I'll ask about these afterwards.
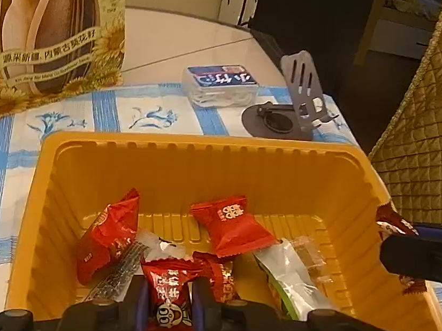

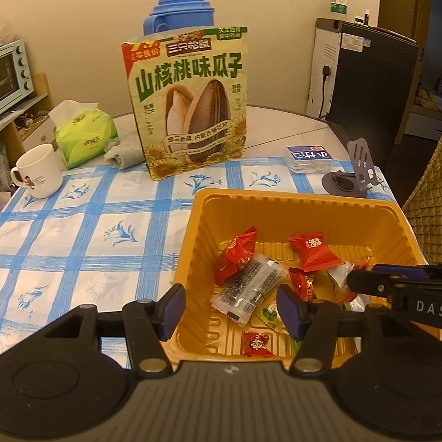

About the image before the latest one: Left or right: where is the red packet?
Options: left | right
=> left
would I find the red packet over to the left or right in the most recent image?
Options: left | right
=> right
